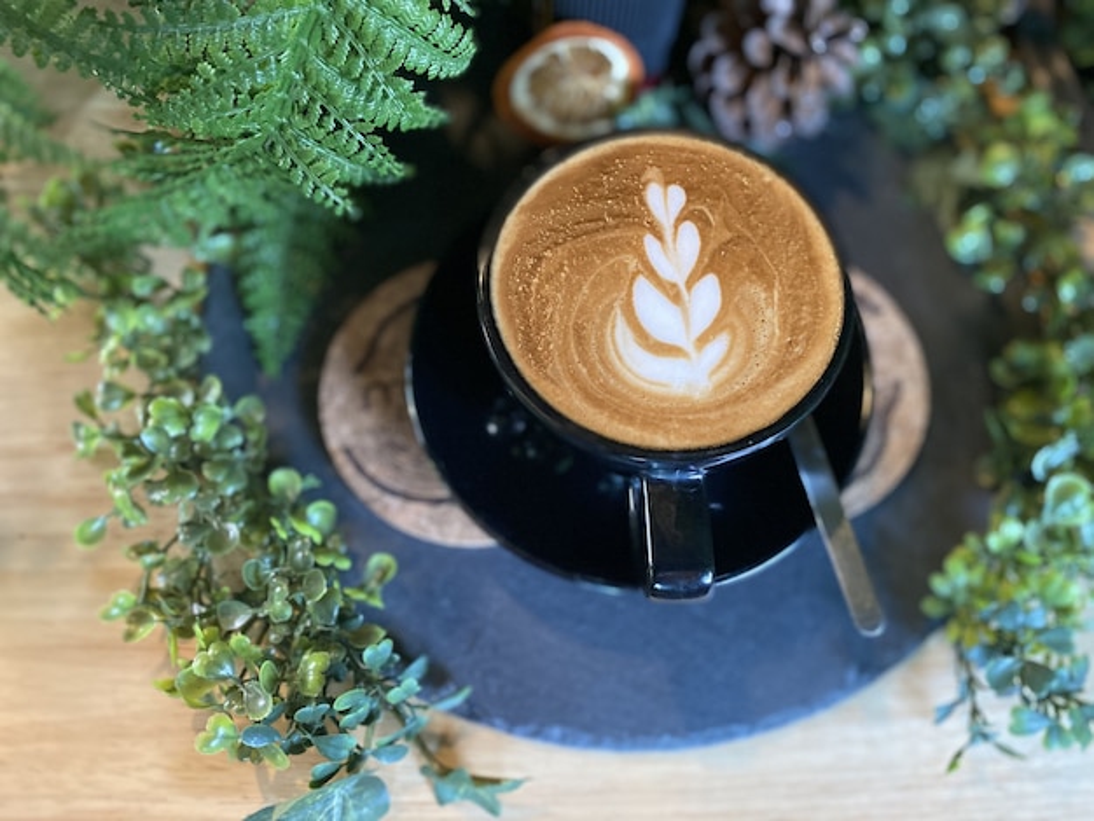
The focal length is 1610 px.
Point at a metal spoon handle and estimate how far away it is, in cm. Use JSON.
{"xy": [836, 528], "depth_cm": 47.0}
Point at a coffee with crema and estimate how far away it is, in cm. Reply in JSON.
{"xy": [666, 292], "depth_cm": 45.3}
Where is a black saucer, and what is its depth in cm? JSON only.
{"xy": [575, 482], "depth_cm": 48.4}
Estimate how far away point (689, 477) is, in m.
0.44
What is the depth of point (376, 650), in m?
0.43
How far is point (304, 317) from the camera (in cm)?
50.6
